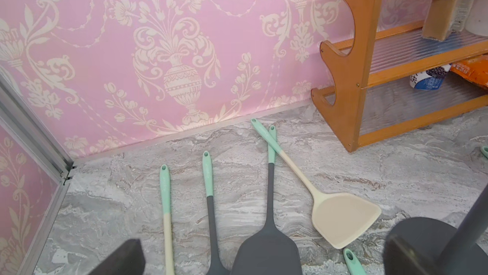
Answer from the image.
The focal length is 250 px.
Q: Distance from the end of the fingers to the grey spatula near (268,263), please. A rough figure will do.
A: around 29 cm
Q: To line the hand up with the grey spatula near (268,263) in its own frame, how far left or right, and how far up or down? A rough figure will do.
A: right 1 cm; down 25 cm
